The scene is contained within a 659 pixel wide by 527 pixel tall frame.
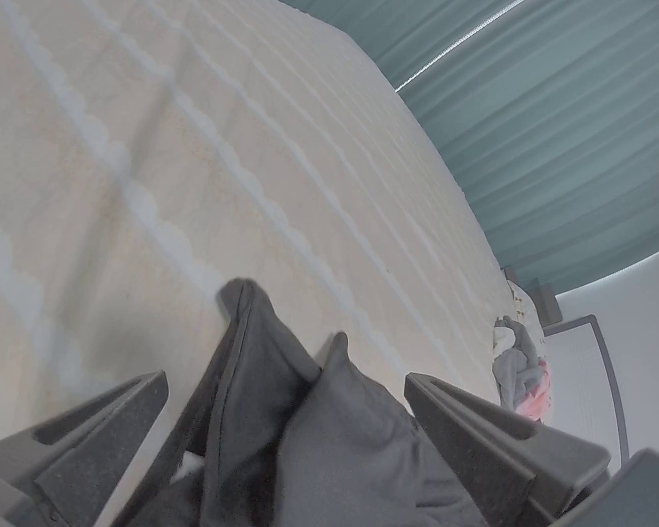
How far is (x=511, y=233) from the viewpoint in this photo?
153.1cm

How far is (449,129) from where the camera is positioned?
1.316 meters

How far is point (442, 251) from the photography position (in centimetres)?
48.4

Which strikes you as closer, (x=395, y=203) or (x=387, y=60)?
(x=395, y=203)

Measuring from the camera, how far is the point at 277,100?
25.4 cm

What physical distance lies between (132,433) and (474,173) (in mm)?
1730

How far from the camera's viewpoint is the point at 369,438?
162 millimetres

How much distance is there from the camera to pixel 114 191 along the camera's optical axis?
10.4cm

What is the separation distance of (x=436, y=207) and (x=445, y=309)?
286 millimetres

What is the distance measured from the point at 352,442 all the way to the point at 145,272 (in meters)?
0.161

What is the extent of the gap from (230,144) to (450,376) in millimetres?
379

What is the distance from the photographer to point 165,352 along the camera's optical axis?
0.104 meters

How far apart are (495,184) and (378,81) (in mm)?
1003

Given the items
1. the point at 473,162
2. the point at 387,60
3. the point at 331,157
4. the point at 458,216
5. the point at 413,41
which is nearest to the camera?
the point at 331,157

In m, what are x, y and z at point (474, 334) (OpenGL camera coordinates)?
(0.291, -0.141, -0.487)

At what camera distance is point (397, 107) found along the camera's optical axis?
83.6cm

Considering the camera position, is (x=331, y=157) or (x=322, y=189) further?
(x=331, y=157)

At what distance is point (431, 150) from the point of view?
0.949 metres

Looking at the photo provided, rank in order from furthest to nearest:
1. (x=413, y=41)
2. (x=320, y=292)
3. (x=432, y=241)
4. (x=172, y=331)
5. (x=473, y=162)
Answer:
1. (x=473, y=162)
2. (x=413, y=41)
3. (x=432, y=241)
4. (x=320, y=292)
5. (x=172, y=331)

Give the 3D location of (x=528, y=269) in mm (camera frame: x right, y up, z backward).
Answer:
(1402, -48, -1635)

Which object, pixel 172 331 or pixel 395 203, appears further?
pixel 395 203

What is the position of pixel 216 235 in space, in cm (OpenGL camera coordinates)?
(-6.7, 1.7, -14.6)

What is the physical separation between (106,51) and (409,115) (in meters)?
1.084
